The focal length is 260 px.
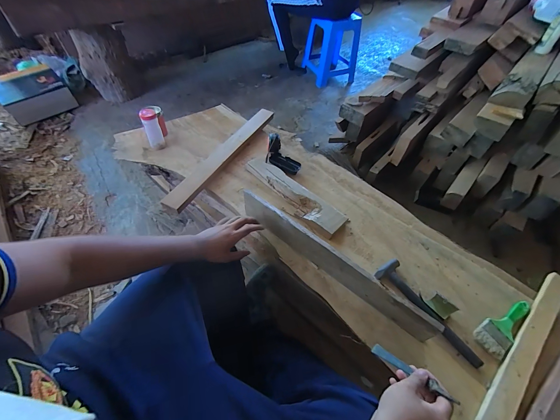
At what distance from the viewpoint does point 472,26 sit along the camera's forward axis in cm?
122.7

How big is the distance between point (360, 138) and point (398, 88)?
306 millimetres

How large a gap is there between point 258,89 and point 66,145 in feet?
4.371

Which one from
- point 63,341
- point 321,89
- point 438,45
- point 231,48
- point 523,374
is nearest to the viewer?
point 63,341

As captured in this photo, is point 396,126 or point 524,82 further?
point 396,126

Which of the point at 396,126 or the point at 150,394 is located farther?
the point at 396,126

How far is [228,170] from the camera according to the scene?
2.796 ft

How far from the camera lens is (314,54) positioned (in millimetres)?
2134

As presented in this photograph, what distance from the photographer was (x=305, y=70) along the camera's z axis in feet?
7.211

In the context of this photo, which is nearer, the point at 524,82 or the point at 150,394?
the point at 150,394

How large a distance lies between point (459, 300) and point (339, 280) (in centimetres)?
30.2

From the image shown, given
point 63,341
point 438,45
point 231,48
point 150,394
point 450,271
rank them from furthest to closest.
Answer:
point 231,48 > point 438,45 > point 450,271 > point 63,341 > point 150,394

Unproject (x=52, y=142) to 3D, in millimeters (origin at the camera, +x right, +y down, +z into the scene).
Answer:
(-1337, -399, 1506)

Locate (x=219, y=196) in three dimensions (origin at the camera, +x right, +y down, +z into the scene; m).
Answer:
(-0.188, -0.041, 0.792)

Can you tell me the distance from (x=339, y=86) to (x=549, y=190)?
1.511m

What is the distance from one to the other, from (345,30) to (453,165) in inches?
52.23

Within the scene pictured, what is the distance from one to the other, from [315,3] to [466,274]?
1.903m

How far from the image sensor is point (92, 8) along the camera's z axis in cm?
130.0

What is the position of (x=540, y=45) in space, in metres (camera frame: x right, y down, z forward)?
(1.119, -0.705, 1.100)

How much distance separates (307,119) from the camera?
1.888 meters

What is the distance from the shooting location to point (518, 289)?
2.289ft

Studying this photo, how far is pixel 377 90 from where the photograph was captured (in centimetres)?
132.6

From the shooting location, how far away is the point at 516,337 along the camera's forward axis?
58.0cm
